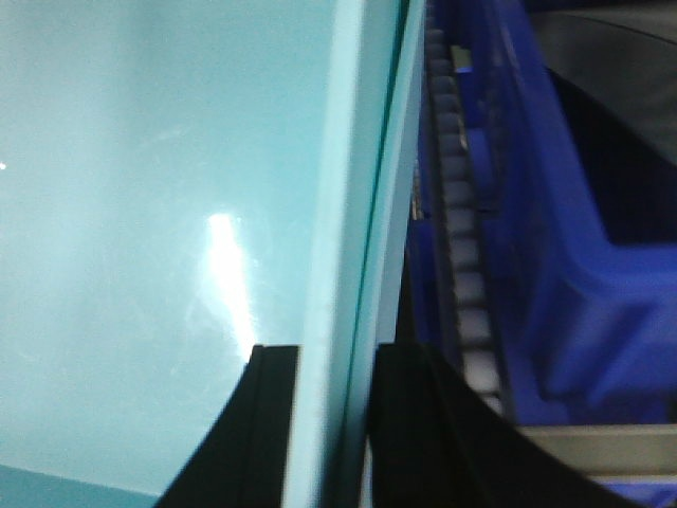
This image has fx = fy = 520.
the bin wall at pixel 354,191 camera distance (cm)	10.0
the spot at pixel 510,338 depth value (cm)	39.0
depth order the spot at pixel 224,254 vs the spot at pixel 329,274 - farther	spot at pixel 224,254
depth to the spot at pixel 394,118 (cm)	12.7
